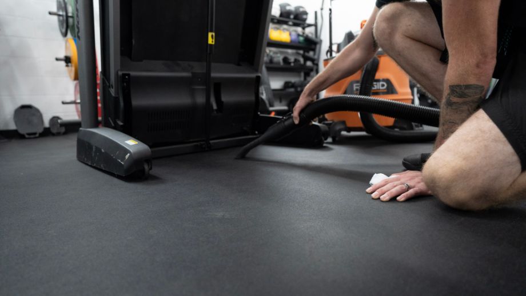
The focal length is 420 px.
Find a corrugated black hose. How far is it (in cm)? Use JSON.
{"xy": [347, 105], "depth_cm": 141.0}
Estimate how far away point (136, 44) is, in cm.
161.8
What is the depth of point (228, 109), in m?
1.887
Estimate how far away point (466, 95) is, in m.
0.996
